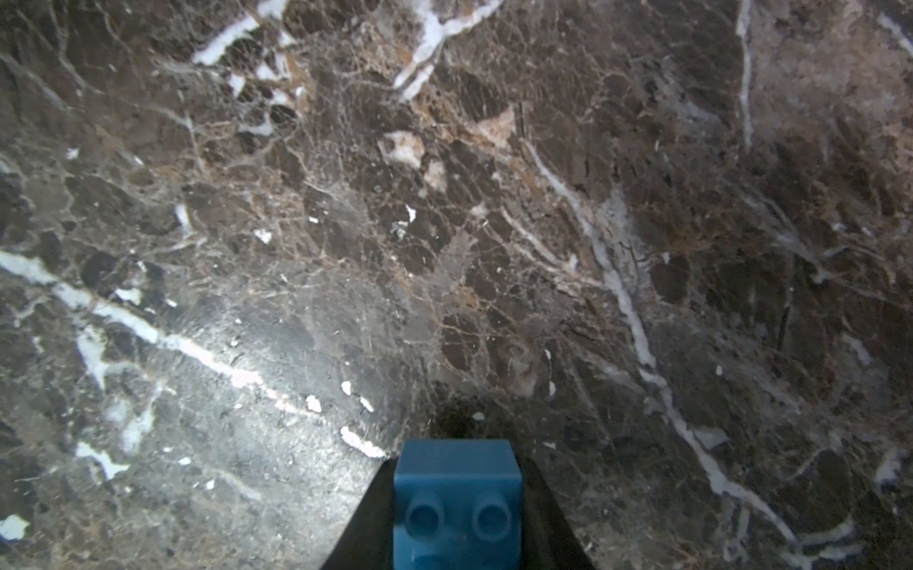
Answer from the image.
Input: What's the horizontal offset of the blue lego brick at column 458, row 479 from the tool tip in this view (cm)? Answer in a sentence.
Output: For the fingers to line up with the blue lego brick at column 458, row 479, the hand should shift 0.1 cm to the right.
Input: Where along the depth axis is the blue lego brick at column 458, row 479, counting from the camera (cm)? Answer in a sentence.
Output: The depth at the blue lego brick at column 458, row 479 is 7.8 cm.
